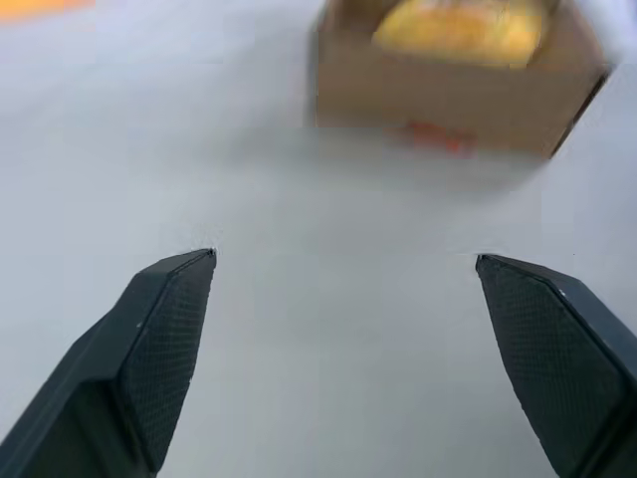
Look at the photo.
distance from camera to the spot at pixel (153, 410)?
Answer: 6.5 cm
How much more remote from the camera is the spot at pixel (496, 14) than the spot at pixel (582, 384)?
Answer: 19.1 cm
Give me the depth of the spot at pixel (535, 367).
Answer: 7.5 cm
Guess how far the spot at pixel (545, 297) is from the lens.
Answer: 7.2 cm
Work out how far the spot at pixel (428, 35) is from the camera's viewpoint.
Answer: 24.4 cm
